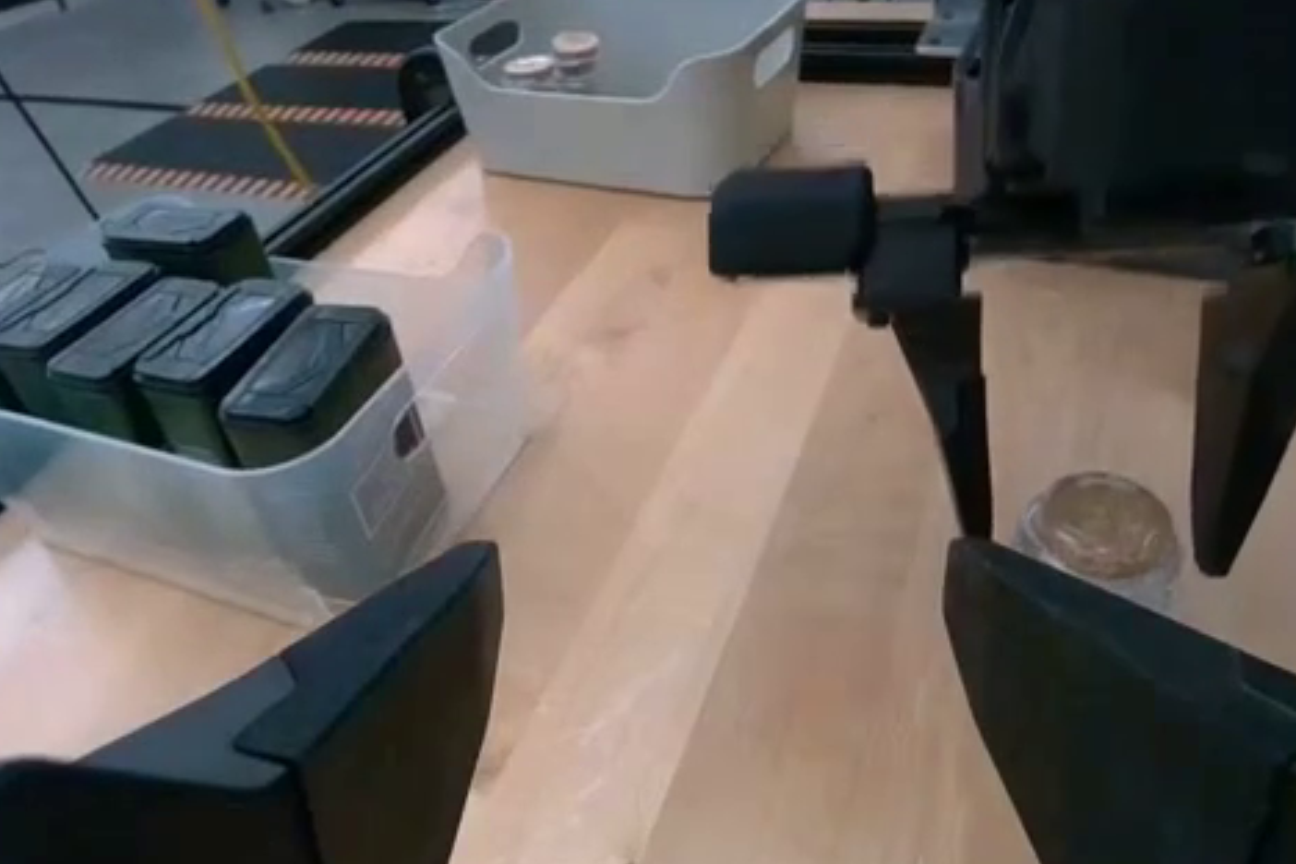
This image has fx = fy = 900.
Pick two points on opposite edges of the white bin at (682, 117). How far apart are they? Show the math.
True size ≈ 20.0 cm
Opposite edges: (449, 81), (795, 89)
Apparent size = √((795 − 449)² + (89 − 81)²) = 346 px
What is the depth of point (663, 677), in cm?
27.0
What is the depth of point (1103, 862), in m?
0.07
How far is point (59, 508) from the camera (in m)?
0.31
